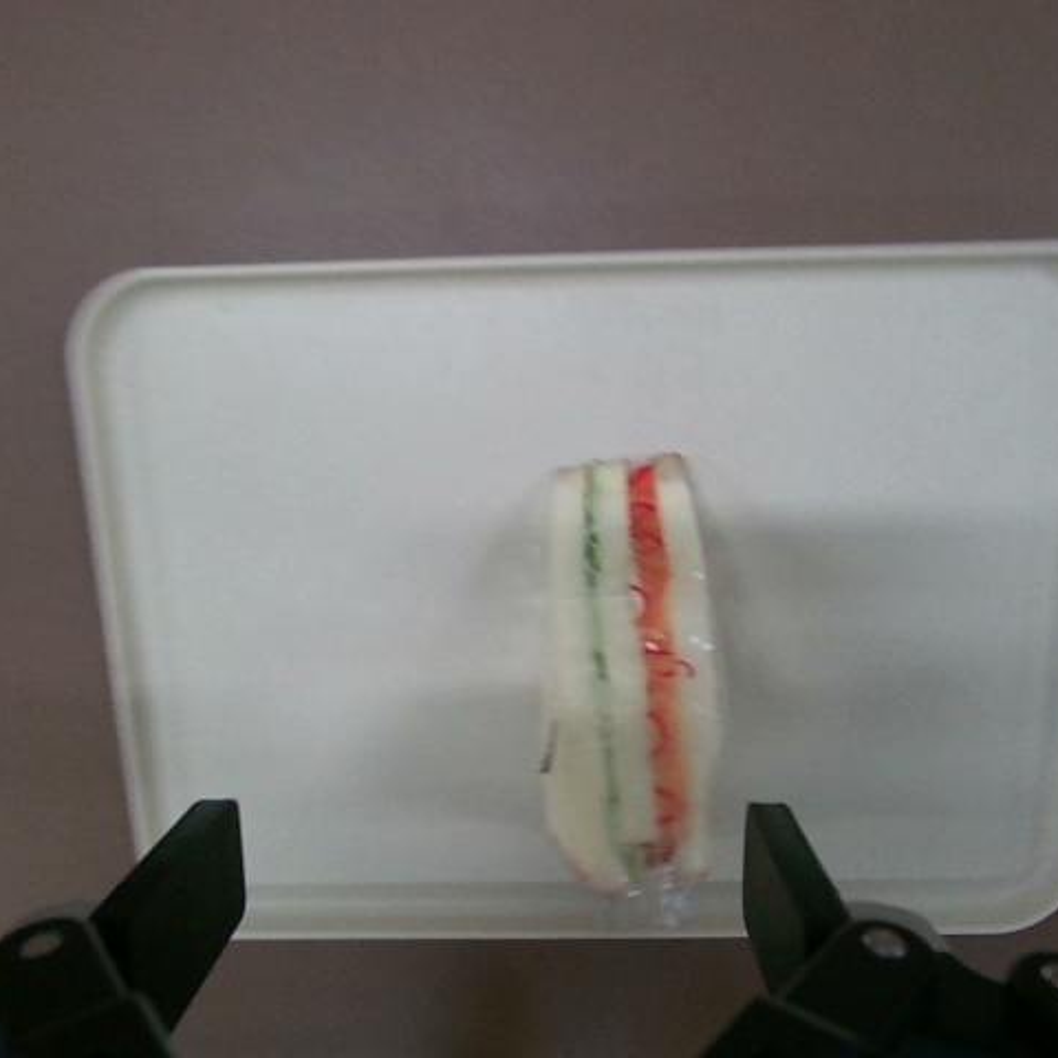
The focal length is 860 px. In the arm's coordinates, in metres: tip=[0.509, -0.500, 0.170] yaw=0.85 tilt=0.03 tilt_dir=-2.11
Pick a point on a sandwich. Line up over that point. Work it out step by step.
Sandwich: at (624, 684)
Where the gripper would land: (542, 603)
Error right in the image ≈ 0.028 m
Error up in the image ≈ -0.005 m
Image right, in the arm's axes = (cos(yaw), sin(yaw)) = (cos(0.85), sin(0.85)) = (0.660, 0.751)
Image up, in the arm's axes = (-sin(yaw), cos(yaw)) = (-0.751, 0.660)
Move = error right * image right + error up * image up = 0.028 * (0.660, 0.751) + (-0.005) * (-0.751, 0.660) = (0.022, 0.018) m
Goal = tip + move = (0.509, -0.500) + (0.022, 0.018) = (0.531, -0.482) m
Distance to move = sqrt(0.022^2 + 0.018^2) = 0.028 m
Lined up before the move (within 0.02 m)? 0.028 >= 0.02, so no
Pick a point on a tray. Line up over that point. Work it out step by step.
Tray: at (294, 552)
Where the gripper would land: (542, 603)
Error right in the image ≈ -0.094 m
Error up in the image ≈ 0.020 m
Image right, in the arm's axes = (cos(yaw), sin(yaw)) = (cos(0.85), sin(0.85)) = (0.660, 0.751)
Image up, in the arm's axes = (-sin(yaw), cos(yaw)) = (-0.751, 0.660)
Move = error right * image right + error up * image up = -0.094 * (0.660, 0.751) + 0.020 * (-0.751, 0.660) = (-0.077, -0.057) m
Goal = tip + move = (0.509, -0.500) + (-0.077, -0.057) = (0.432, -0.557) m
Distance to move = sqrt((-0.077)^2 + (-0.057)^2) = 0.096 m
Lined up before the move (within 0.02 m)? 0.096 >= 0.02, so no
